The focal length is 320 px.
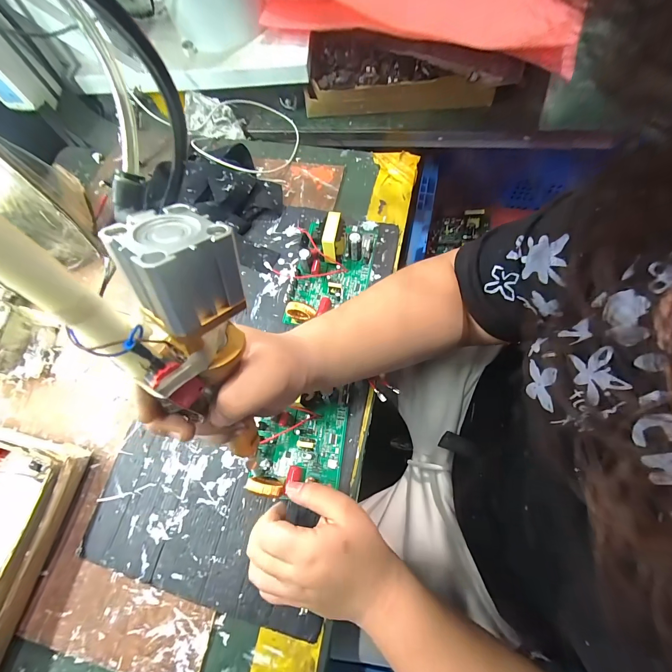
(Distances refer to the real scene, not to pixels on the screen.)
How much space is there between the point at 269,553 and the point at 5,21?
2.385 ft

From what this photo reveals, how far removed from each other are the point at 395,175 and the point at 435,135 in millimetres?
157

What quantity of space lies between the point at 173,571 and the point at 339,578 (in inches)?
6.90

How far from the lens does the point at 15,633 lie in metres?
0.302

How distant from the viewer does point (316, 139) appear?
0.581m

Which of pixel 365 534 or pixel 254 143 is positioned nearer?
pixel 365 534

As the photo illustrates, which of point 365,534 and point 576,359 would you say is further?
point 365,534

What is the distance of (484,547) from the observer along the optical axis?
0.352m

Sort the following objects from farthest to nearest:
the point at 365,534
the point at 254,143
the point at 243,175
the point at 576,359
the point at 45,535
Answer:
the point at 254,143, the point at 243,175, the point at 45,535, the point at 365,534, the point at 576,359

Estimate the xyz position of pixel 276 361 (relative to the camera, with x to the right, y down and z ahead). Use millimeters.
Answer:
(-38, 16, 201)

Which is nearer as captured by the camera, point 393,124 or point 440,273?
point 440,273

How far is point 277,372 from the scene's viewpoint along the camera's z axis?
198 mm

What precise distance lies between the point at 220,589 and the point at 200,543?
45mm

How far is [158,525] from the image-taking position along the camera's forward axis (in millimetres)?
324

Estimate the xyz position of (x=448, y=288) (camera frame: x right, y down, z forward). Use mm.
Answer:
(114, -48, 321)

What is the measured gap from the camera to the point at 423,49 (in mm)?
478

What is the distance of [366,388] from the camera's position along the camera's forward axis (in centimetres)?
35.9

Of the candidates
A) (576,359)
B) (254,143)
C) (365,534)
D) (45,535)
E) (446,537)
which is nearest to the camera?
(576,359)

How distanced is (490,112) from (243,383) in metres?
0.634

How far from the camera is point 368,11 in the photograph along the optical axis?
0.687 metres

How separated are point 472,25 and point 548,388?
0.652 metres

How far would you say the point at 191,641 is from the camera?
292mm

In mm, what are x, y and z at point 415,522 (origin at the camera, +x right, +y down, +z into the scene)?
(111, 261, 442)
